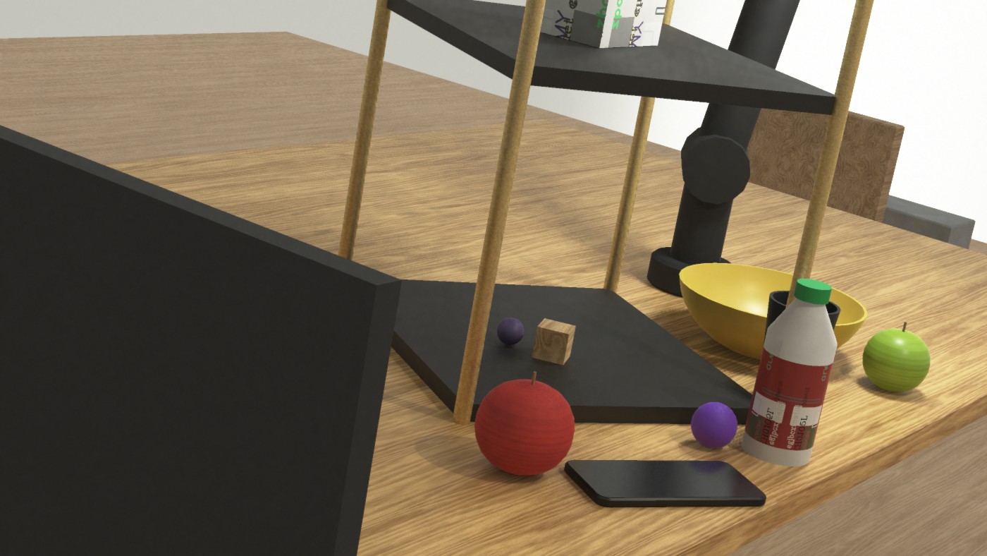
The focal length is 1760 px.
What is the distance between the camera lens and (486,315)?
144.0 cm

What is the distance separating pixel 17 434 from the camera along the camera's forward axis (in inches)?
41.26

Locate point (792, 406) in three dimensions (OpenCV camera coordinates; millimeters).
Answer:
(253, 108, 1488)

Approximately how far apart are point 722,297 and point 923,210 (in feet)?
9.84

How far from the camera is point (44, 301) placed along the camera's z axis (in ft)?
3.34

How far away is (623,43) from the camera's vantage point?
1.57 metres

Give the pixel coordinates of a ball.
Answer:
[714, 425]

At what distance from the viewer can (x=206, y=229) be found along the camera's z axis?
934 millimetres

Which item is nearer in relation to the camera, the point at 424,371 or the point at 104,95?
the point at 424,371

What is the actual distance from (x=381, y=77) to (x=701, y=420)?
5740mm

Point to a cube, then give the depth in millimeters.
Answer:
(553, 341), 1607 millimeters

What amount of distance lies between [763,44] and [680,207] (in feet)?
0.68

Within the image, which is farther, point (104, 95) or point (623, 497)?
point (104, 95)

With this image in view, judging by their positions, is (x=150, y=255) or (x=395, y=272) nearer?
(x=150, y=255)

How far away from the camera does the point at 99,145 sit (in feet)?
17.16

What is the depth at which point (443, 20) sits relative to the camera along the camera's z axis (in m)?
1.54

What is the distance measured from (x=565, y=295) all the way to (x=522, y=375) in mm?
279

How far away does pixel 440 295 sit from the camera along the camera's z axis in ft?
5.75

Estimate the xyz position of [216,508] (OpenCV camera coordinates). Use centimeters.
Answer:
(-15.1, 12.5, 95.7)
